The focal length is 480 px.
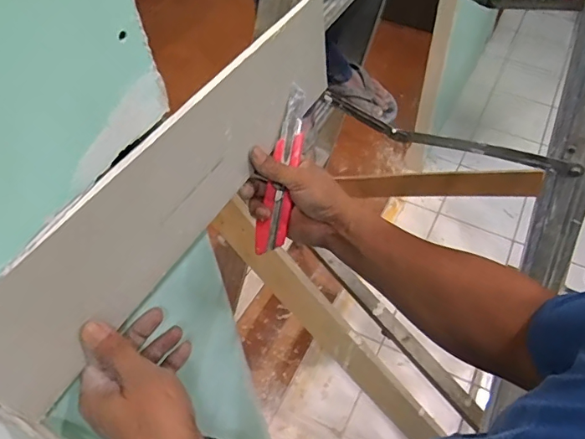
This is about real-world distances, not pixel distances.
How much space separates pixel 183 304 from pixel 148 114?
247mm

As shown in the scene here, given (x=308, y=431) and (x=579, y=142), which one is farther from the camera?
(x=308, y=431)

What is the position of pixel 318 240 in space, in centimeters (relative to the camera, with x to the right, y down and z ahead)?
(2.9, 2.2, 52.8)

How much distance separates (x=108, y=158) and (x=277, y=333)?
1.281 m

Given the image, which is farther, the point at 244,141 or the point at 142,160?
the point at 244,141

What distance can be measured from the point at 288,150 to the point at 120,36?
9.08 inches

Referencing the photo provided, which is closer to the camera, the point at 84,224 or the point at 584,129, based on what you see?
the point at 84,224

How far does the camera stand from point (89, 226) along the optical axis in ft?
1.389

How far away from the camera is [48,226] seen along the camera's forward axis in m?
0.351

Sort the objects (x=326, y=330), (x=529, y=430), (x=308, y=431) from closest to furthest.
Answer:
(x=529, y=430), (x=326, y=330), (x=308, y=431)

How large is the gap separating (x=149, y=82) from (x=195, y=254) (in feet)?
0.724

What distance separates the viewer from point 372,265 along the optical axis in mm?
503

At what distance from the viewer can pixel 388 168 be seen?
214.6 cm

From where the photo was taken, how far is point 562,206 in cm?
55.3

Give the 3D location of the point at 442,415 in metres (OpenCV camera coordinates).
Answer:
(0.462, 0.602, 1.455)

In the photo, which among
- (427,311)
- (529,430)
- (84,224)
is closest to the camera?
(529,430)

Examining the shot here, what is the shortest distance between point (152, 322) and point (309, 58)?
1.066 feet

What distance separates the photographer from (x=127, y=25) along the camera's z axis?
34.5cm

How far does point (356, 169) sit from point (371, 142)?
0.477ft

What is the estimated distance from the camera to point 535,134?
2230mm

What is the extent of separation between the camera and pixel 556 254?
0.615 metres

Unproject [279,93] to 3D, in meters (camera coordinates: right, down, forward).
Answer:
(-0.013, -0.138, 0.530)

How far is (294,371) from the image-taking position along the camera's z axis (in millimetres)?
1512
